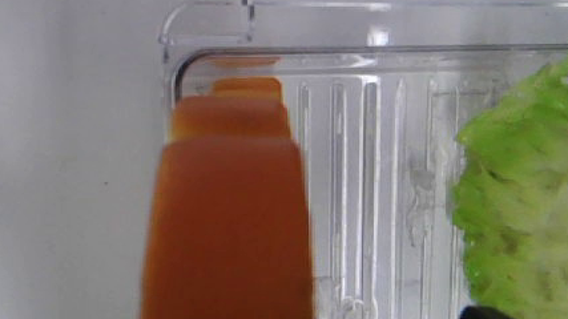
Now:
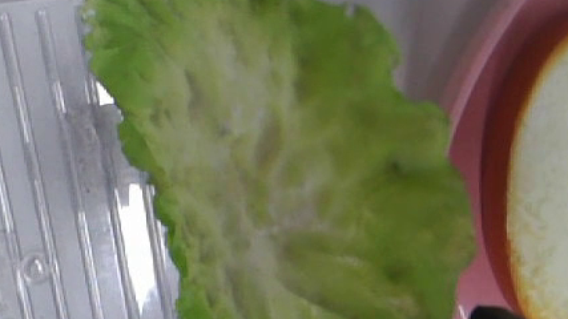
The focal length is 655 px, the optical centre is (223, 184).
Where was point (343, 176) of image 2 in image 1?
out of view
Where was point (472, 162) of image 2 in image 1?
out of view
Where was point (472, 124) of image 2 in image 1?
out of view
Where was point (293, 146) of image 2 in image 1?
out of view
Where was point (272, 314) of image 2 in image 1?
out of view
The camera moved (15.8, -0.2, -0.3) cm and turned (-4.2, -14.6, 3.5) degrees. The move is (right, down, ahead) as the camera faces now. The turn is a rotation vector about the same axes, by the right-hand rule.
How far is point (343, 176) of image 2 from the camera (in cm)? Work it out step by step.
Same point in image 1: out of view, so can't triangulate
Depth ≈ 11.7 cm
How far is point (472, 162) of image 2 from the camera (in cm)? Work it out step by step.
Same point in image 1: out of view, so can't triangulate
Depth ≈ 18.6 cm
